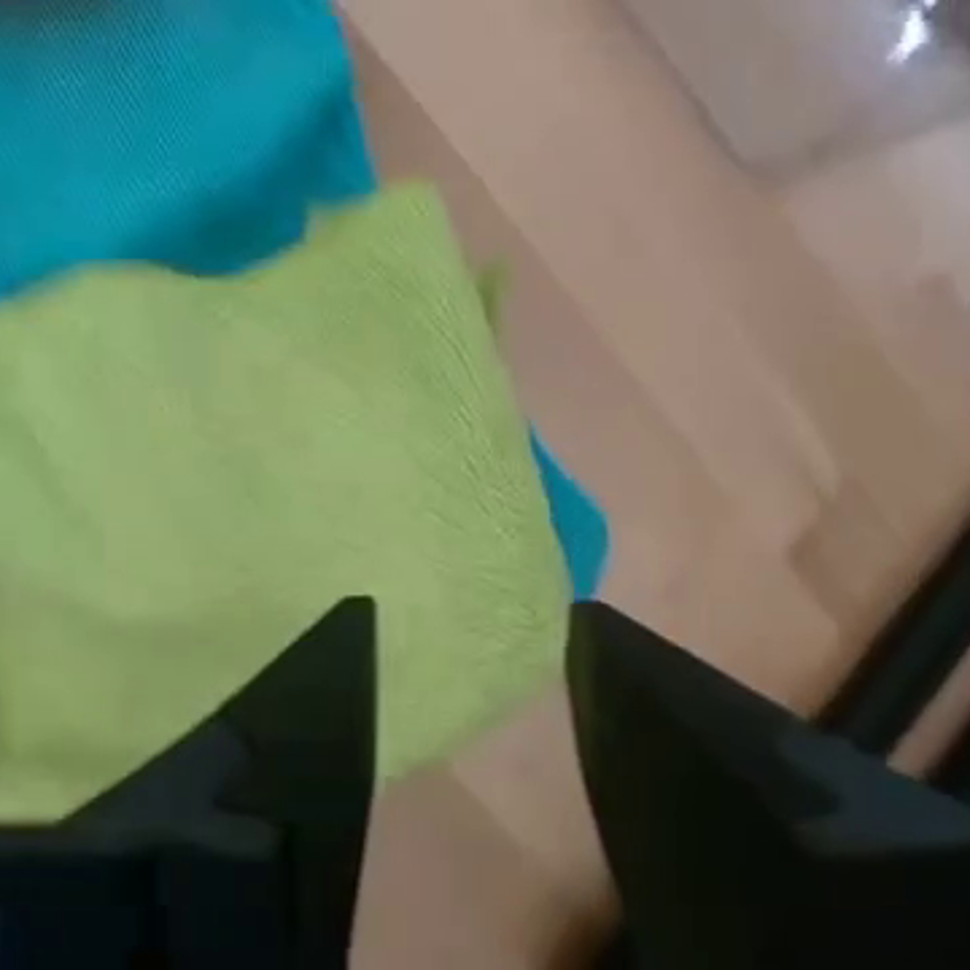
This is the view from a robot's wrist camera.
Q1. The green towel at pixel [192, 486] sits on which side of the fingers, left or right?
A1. The lateral correction needed for the green towel at pixel [192, 486] is to the left.

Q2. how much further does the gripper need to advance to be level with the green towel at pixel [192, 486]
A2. Projected onto the approach axis, the distance from the fingertips to the green towel at pixel [192, 486] comes to 9.9 centimeters.

